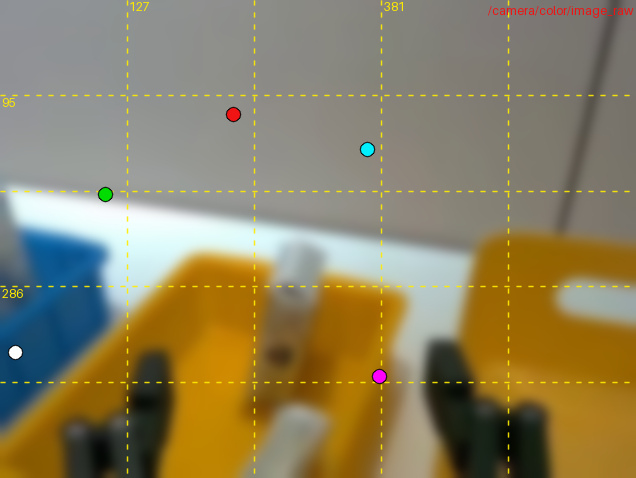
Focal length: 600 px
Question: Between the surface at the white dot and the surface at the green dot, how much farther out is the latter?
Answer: 31.5 cm

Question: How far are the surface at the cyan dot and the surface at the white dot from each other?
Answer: 37.1 cm

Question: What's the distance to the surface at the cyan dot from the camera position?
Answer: 60.6 cm

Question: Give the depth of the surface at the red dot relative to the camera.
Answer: 62.5 cm

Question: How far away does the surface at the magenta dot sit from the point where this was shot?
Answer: 37.2 cm

